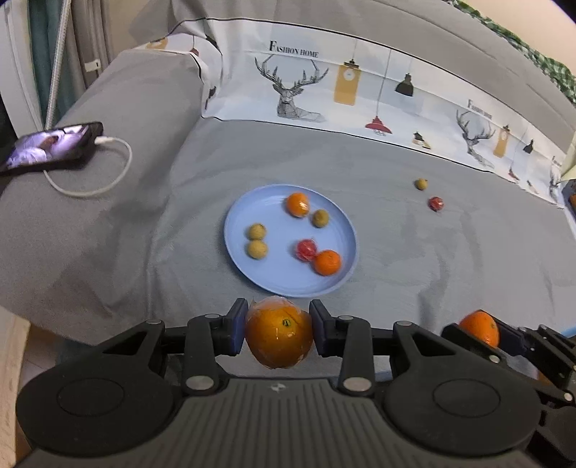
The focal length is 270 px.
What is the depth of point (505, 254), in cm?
47.4
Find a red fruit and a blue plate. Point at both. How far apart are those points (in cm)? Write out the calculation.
Red fruit: at (306, 246), depth ≈ 37.9 cm
Blue plate: at (280, 273), depth ≈ 37.3 cm
Difference across the image ≈ 5.3 cm
Depth difference = 37.9 - 37.3 = 0.6 cm
Total distance = √(difference across the image² + depth difference²) = √(5.3² + 0.6²) = 5.3 cm
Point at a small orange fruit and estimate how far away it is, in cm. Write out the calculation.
Location: (327, 262)
Edge pixels: (313, 262), (341, 262)
Size in pixels = 341 - 313 = 28 px
Physical size ≈ 3.9 cm
Depth = focal length · physical size / size in pixels = 270 · 3.9 / 28 = 37.6 cm
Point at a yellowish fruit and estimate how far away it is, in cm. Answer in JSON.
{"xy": [256, 249], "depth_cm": 36.9}
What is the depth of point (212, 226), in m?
0.397
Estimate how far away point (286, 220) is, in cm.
42.8
